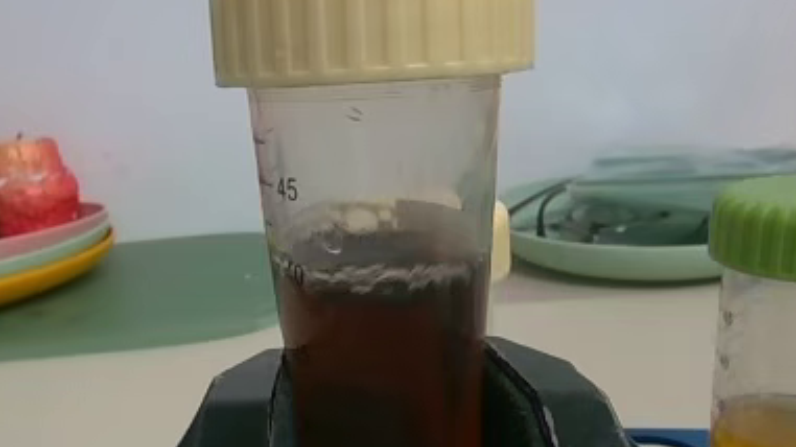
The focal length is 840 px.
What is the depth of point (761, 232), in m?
0.144
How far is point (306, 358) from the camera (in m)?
0.091
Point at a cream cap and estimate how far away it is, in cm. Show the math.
Position in the image: (381, 11)
Edges: (211, 23), (532, 2)
Span in pixels = sqrt((532 - 211)**2 + (23 - 2)**2) = 322 px
Real span ~ 3.1 cm
Distance = focal length * real span / span in pixels = 840 * 3.1 / 322 = 8.1 cm
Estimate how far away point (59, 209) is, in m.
0.581
